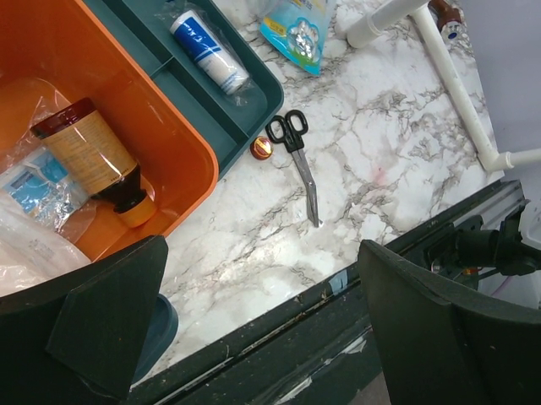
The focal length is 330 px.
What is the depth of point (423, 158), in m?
0.561
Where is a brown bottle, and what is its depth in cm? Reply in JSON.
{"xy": [89, 152], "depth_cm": 22.9}
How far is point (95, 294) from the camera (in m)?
0.091
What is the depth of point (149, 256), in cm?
13.1
